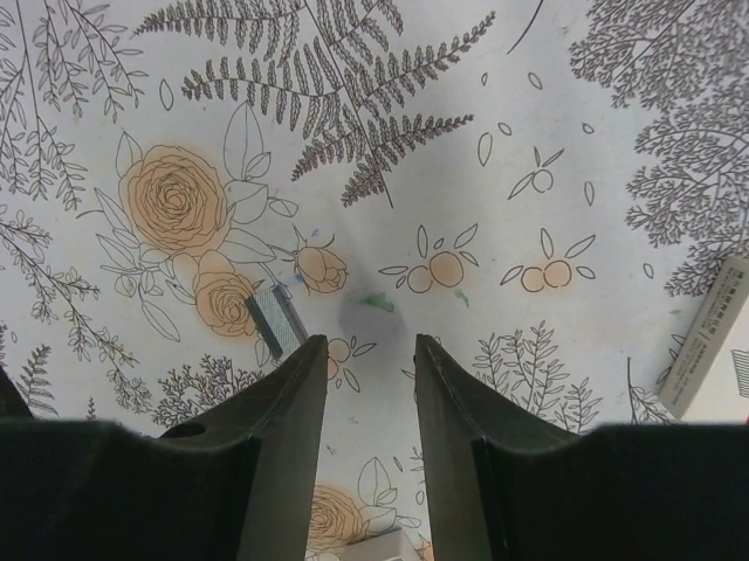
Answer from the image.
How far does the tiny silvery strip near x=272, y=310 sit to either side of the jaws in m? left 0.037 meters
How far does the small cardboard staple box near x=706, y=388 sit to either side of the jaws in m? right 0.105 meters
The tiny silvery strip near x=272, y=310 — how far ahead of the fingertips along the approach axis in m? roughly 0.022 meters
